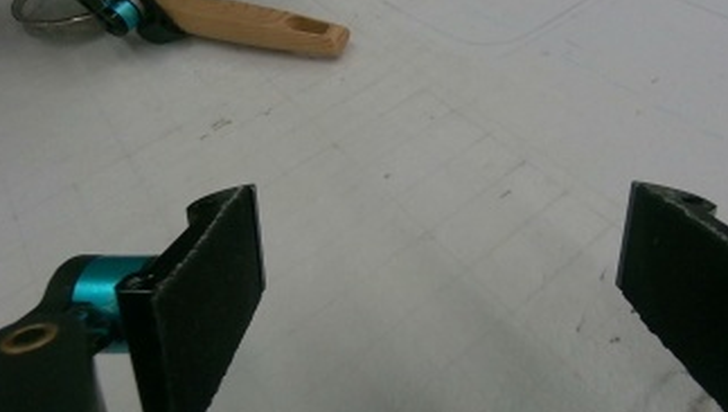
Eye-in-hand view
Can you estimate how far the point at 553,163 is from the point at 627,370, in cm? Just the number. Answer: 7.7
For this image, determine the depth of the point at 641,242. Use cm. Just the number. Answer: 9.3
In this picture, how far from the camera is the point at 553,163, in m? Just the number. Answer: 0.177
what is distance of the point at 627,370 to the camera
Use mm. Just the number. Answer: 129
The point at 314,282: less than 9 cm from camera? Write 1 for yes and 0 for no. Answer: 0
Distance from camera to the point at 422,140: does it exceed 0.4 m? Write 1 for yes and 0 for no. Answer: 0
